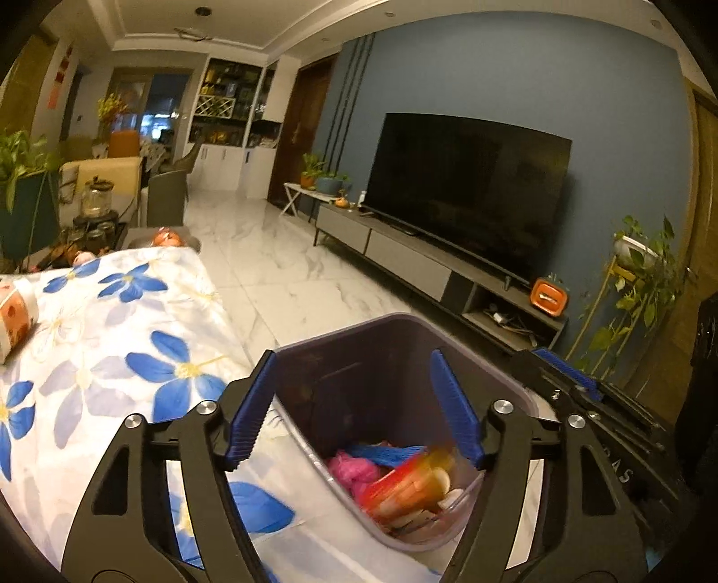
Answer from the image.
Which is the more distant of point (142, 265) and point (401, 102)?
point (401, 102)
Point (403, 154) and point (311, 203): how much farther off is the second one (m)?
approx. 1.13 m
Determine whether point (295, 154) is located at a distance greater than 2 m from the camera. Reply YES or NO.
YES
Between point (167, 247) and point (165, 334), which is nearer the lens?
point (165, 334)
I'd like to know the distance between point (167, 247) and point (401, 102). [m]
approx. 2.27 m
Report the point-to-point distance between point (295, 154) and point (165, 334). [m]
approx. 3.76 m
